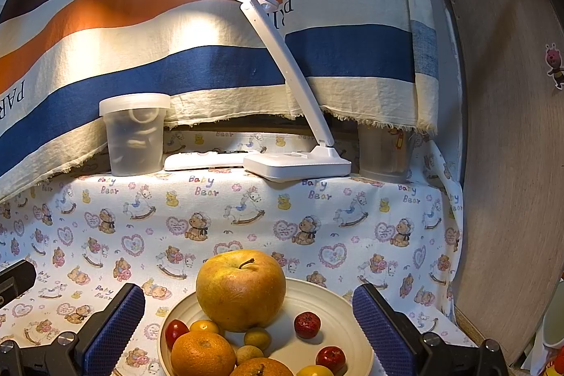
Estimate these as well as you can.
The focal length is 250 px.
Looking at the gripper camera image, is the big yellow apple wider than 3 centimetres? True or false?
True.
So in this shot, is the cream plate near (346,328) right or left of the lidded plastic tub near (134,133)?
Right.
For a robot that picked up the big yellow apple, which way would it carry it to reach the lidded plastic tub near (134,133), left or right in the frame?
Left.
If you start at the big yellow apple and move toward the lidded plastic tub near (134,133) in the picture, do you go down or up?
Up.
